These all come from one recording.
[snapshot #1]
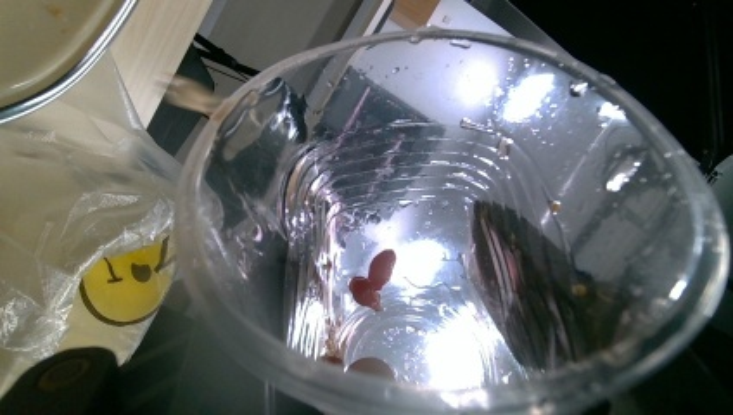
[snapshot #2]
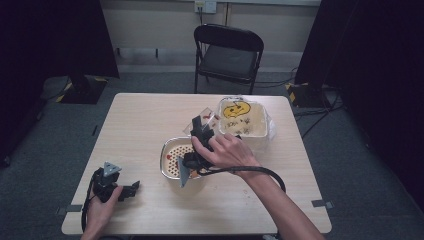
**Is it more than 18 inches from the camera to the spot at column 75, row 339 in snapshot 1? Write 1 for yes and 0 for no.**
0

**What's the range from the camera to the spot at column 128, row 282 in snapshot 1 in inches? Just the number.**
10.7

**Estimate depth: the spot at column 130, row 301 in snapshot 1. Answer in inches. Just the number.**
10.8

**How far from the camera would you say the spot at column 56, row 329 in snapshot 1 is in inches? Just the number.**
9.9

